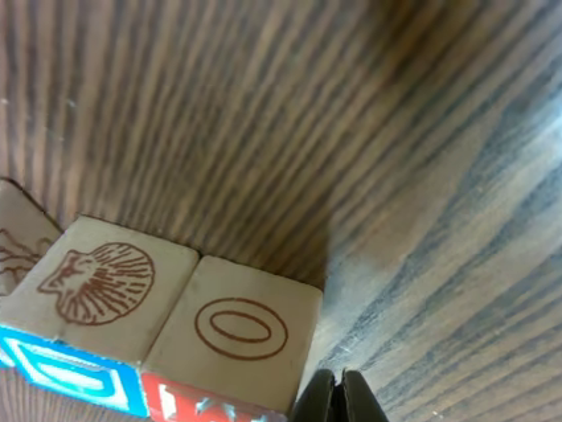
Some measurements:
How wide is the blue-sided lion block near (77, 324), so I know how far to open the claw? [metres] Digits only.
0.029

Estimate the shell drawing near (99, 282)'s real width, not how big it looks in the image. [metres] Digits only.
0.020

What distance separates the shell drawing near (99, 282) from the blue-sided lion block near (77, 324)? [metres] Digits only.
0.010

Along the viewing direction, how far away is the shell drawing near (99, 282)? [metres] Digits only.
0.088

